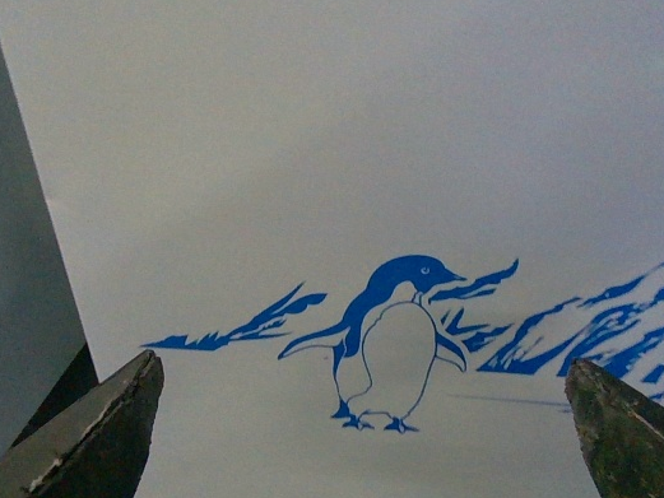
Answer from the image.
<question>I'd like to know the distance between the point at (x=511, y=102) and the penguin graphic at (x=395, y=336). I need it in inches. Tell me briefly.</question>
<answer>4.6 inches or so.</answer>
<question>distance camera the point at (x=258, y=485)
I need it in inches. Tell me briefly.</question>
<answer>11.9 inches or so.</answer>
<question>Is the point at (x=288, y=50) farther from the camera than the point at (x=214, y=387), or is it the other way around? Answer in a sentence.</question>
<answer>The point at (x=214, y=387) is further.</answer>
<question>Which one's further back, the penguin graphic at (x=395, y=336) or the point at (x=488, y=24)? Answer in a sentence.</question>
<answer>That's the penguin graphic at (x=395, y=336).</answer>
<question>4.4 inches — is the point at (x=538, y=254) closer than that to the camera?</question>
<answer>no</answer>
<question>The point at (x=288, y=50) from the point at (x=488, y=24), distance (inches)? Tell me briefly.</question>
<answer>Approximately 2.9 inches.</answer>
